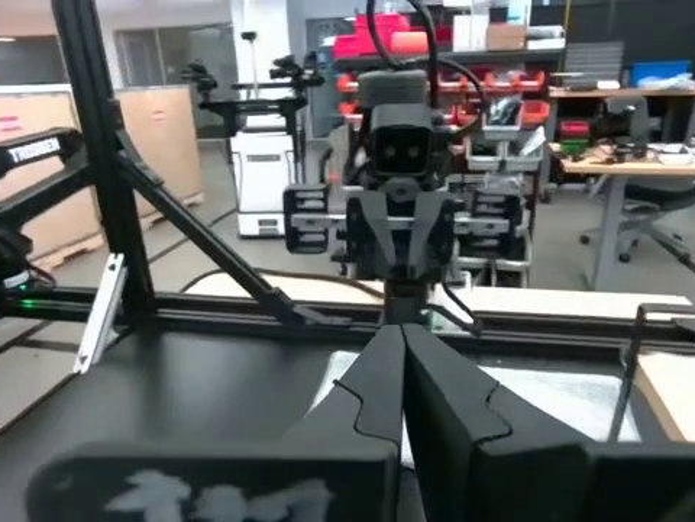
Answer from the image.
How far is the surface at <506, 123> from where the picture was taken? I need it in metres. Somewhere near 1.938 metres.
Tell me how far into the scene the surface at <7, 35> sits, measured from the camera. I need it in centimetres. It's 327.9 centimetres away.
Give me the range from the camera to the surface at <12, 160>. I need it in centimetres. The surface at <12, 160> sits about 69.0 centimetres away.
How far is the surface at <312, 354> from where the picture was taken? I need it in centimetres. Approximately 56.1 centimetres.
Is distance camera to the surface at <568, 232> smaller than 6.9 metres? yep
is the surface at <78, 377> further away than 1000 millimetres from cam nope
